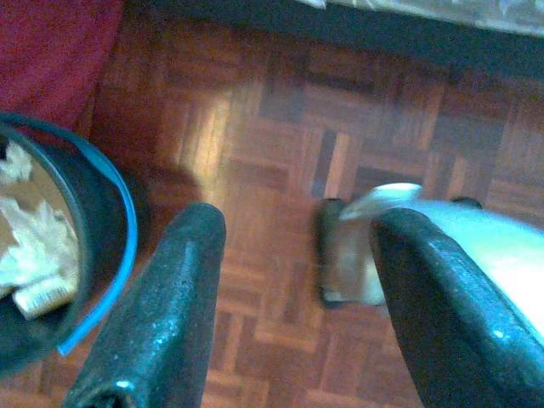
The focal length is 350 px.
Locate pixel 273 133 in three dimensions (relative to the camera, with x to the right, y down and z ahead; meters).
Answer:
(-0.002, -0.134, 0.626)

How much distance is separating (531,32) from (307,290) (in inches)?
20.15

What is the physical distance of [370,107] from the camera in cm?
61.3

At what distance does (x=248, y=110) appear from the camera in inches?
24.55

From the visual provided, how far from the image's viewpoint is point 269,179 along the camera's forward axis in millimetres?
634

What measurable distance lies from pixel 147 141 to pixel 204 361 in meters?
0.633

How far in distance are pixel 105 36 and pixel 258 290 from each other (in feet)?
1.728

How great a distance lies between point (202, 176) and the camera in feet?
2.107

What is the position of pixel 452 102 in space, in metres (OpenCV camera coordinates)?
(0.323, -0.188, 0.608)

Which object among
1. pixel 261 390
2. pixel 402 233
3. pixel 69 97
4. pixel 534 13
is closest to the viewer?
pixel 402 233

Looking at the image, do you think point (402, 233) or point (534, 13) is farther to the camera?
point (534, 13)

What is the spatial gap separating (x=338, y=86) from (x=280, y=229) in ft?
0.926

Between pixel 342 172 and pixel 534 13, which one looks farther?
pixel 342 172

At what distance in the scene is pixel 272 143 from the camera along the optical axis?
62.7cm

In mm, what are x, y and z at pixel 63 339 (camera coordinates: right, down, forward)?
(-246, 156, 392)

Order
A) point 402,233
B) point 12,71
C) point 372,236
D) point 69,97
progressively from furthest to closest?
point 69,97
point 12,71
point 372,236
point 402,233

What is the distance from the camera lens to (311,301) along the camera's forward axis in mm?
657

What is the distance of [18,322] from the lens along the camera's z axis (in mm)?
489

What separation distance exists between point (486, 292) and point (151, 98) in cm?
67.0

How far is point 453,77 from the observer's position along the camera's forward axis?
23.72 inches

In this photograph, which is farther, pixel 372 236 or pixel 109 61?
pixel 109 61

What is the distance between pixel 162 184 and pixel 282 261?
27.3 cm

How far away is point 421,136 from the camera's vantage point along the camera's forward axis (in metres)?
0.617
